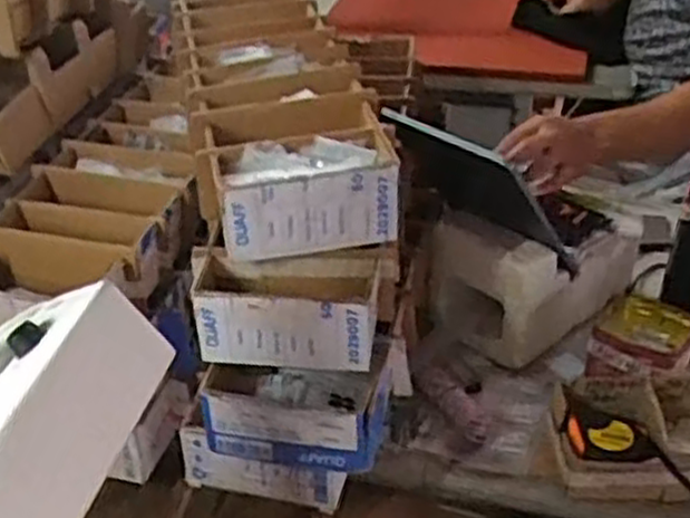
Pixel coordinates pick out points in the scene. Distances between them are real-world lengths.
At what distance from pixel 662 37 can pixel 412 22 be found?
0.79 meters

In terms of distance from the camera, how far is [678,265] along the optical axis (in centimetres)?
103.7

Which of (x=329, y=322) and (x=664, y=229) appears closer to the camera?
(x=329, y=322)

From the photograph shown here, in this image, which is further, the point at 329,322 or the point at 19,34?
the point at 19,34

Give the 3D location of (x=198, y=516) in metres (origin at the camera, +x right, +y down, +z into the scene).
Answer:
(-0.144, 0.254, 0.854)

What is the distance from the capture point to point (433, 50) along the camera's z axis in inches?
55.97

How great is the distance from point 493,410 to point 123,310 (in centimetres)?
66.3

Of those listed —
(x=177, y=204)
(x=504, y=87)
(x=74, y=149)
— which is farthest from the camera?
(x=504, y=87)

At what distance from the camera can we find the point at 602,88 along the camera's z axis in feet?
4.68

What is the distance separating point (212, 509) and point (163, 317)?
0.20 m

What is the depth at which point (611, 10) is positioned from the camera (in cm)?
150.0

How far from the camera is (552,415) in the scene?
886 millimetres

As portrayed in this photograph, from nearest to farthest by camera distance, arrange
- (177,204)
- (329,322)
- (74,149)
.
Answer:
(329,322) < (177,204) < (74,149)

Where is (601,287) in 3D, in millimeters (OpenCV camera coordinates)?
(296, 34, 1046)

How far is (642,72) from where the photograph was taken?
135.8 cm

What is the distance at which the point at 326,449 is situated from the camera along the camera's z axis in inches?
30.05

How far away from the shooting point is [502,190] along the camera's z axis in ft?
3.32

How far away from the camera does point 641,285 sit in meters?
1.16

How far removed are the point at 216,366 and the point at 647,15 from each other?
0.88 m

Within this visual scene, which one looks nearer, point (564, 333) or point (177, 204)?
point (177, 204)

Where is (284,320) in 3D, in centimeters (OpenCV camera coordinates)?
(-5.1, 5.3, 74.8)

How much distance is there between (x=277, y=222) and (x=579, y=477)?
371mm

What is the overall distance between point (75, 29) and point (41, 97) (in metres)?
0.10
